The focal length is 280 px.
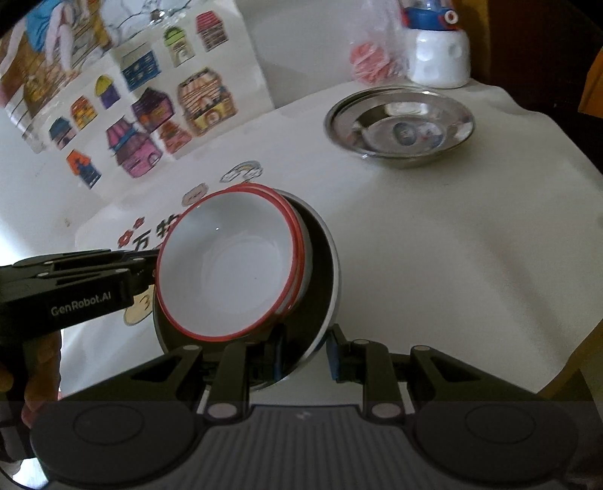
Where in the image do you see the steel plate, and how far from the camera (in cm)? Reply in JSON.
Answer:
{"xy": [400, 125], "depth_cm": 28.9}

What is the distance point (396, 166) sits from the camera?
0.859 ft

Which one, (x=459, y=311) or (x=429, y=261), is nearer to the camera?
(x=459, y=311)

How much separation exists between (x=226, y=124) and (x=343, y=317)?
0.369 meters

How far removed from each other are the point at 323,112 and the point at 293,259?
1.076ft

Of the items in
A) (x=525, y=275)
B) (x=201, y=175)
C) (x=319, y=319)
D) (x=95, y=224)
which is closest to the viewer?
(x=319, y=319)

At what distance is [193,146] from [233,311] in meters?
0.389

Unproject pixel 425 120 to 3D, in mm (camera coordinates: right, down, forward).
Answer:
(140, -166, 276)

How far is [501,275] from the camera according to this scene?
17.6 cm

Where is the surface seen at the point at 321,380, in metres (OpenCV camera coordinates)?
(0.011, 0.082, 0.181)

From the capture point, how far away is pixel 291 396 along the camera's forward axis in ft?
0.589

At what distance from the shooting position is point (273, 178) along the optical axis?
311 millimetres

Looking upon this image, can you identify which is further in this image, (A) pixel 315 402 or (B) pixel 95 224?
(B) pixel 95 224

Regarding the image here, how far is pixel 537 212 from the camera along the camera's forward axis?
19.2 cm

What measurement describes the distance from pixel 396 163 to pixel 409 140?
1.76 inches

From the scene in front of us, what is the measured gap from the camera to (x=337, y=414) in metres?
0.055

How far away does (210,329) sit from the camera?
0.120 metres

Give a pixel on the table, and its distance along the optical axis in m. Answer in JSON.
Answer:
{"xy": [451, 245], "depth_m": 0.205}

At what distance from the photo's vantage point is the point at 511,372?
0.456 feet
